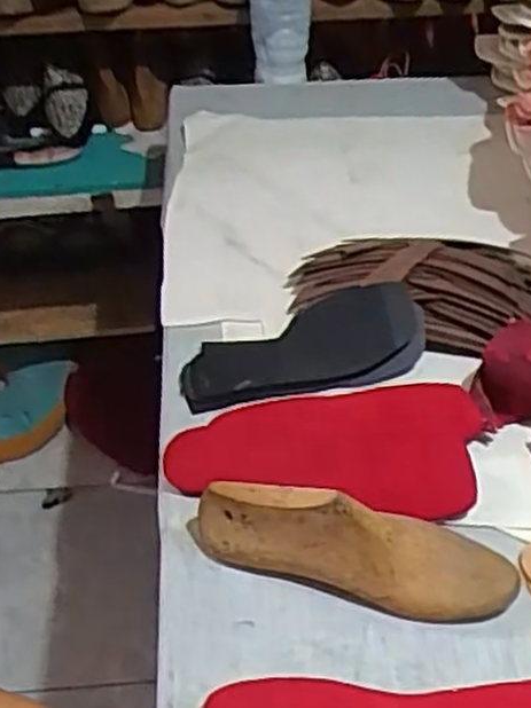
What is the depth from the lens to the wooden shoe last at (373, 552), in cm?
65.2
